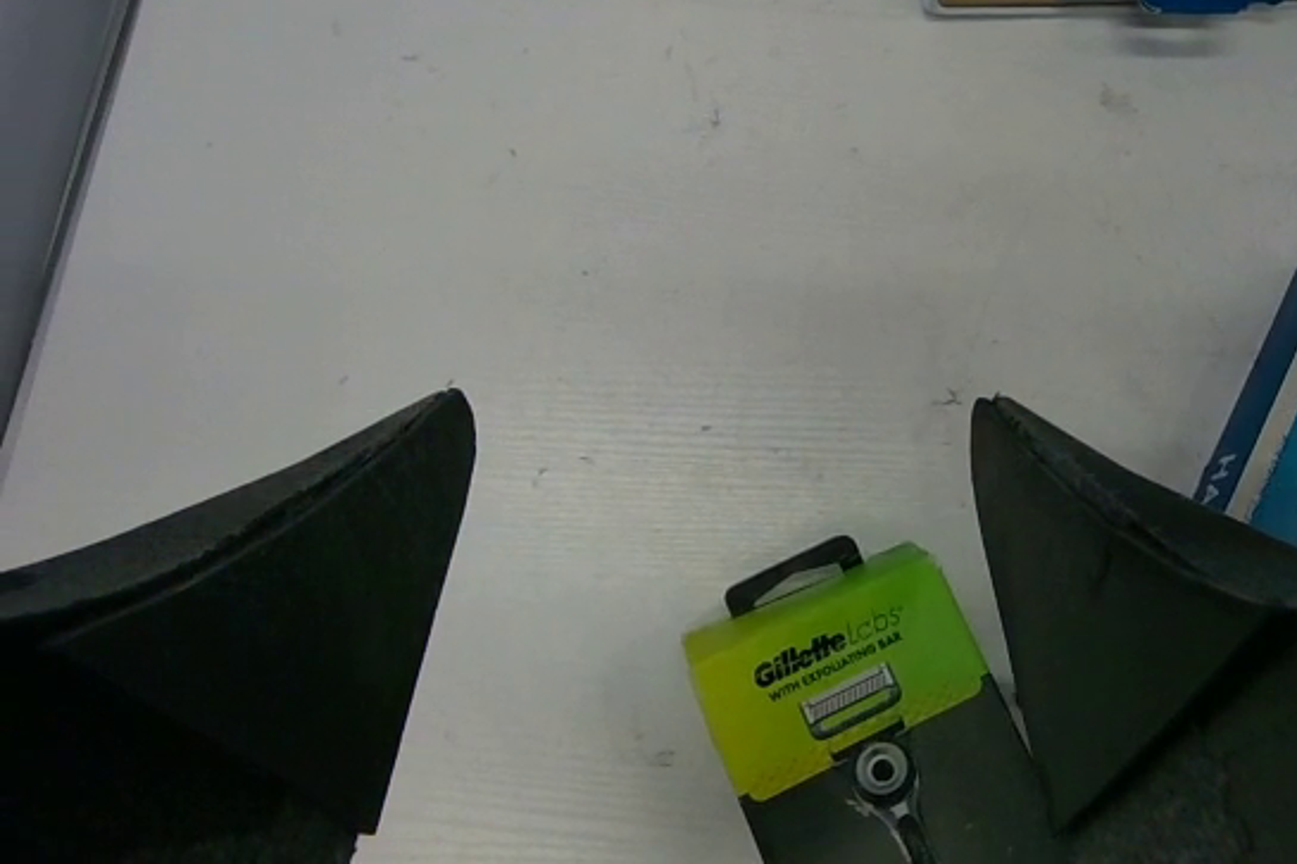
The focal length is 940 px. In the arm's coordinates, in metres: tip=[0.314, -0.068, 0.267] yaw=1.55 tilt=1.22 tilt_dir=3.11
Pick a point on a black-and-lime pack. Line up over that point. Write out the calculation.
Black-and-lime pack: pixel (848, 696)
Going straight down, the gripper lands at: (731, 543)
Offset right in the picture ≈ 0.041 m
Offset up in the picture ≈ -0.055 m
Picture right, in the arm's axes = (cos(yaw), sin(yaw)) = (cos(1.55), sin(1.55)) = (0.021, 1.000)
Picture up, in the arm's axes = (-sin(yaw), cos(yaw)) = (-1.000, 0.021)
Move = offset right · picture right + offset up · picture up = 0.041 · (0.021, 1.000) + (-0.055) · (-1.000, 0.021) = (0.056, 0.040) m
Goal = tip + move = (0.314, -0.068) + (0.056, 0.040) = (0.370, -0.028) m
Distance to move = √(0.056² + 0.040²) = 0.069 m
Lined up already (within 0.02 m)? 0.069 ≥ 0.02, so no
